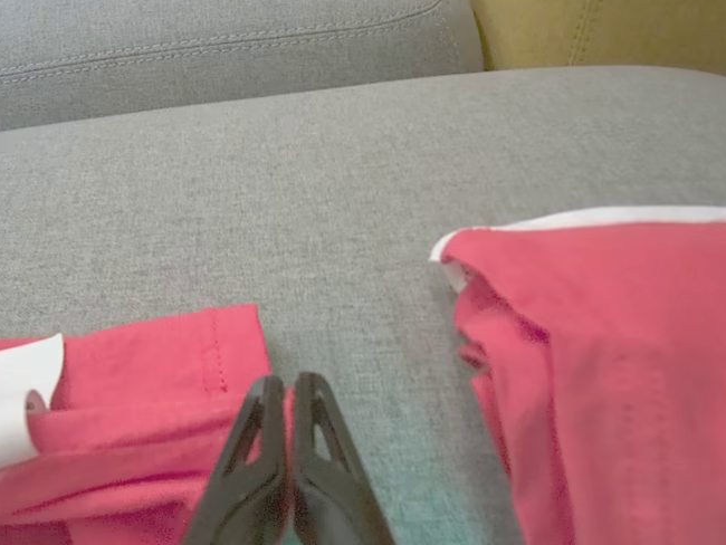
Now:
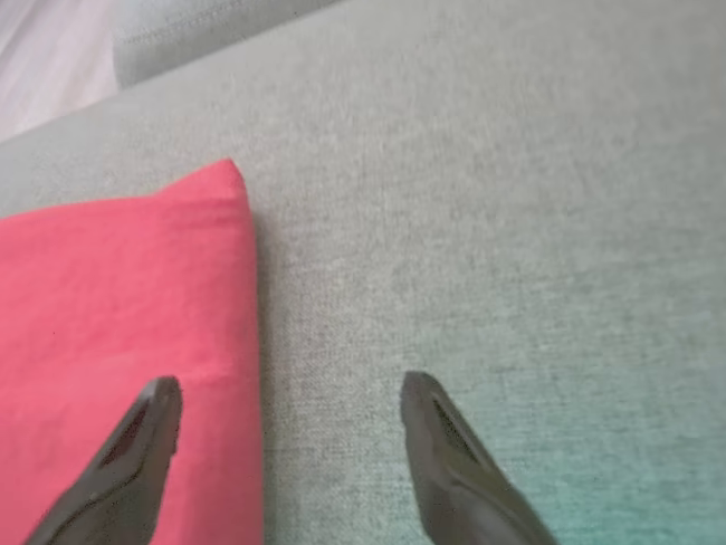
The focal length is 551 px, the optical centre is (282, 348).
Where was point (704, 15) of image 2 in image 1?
[179, 266]
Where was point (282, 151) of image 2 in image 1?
out of view
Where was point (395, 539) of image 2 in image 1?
out of view
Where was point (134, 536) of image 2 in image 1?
on the gripper
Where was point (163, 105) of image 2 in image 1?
out of view
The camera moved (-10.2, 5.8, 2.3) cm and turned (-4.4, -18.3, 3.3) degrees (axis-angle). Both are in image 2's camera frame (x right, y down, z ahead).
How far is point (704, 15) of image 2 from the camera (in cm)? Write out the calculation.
In image 1: (179, 266)
Lens distortion: too large to triangulate
Depth by eye ≈ 15.6 cm
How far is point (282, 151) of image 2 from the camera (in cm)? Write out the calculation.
In image 1: out of view, so can't triangulate
Depth by eye ≈ 19.9 cm
